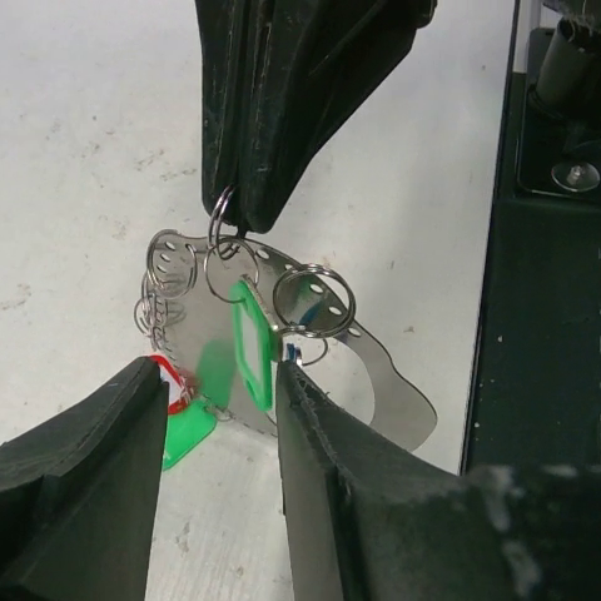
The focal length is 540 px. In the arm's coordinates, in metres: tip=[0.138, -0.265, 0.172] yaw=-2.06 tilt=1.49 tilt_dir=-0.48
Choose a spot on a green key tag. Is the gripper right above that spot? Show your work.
Green key tag: pixel (258, 341)
Going straight down, the gripper lands at: (262, 514)
Gap right in the picture ≈ 0.011 m
Gap up in the picture ≈ 0.008 m
Picture right, in the arm's axes = (cos(yaw), sin(yaw)) = (cos(-2.06), sin(-2.06)) = (-0.470, -0.883)
Picture up, in the arm's axes = (-sin(yaw), cos(yaw)) = (0.883, -0.470)
Move = gap right * picture right + gap up * picture up = 0.011 * (-0.470, -0.883) + 0.008 * (0.883, -0.470) = (0.002, -0.013) m
New position = tip + move = (0.138, -0.265) + (0.002, -0.013) = (0.140, -0.278) m
Length of the move = sqrt(0.002^2 + (-0.013)^2) = 0.013 m
Lined up (within 0.02 m)? 0.013 < 0.02, so yes
